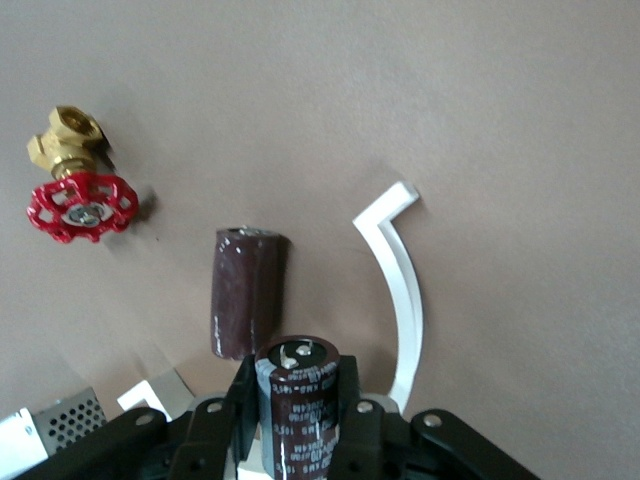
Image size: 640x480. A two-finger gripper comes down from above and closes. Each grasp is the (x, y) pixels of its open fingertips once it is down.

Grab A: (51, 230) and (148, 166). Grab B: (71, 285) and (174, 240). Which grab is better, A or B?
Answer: A

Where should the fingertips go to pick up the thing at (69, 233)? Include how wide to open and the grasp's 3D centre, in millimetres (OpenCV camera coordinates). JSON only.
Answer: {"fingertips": [[78, 162], [119, 248]], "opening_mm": 54, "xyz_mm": [-124, -22, 213]}

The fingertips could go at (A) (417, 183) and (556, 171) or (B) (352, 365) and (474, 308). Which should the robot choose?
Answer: B

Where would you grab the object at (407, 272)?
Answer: [[370, 291], [444, 290]]

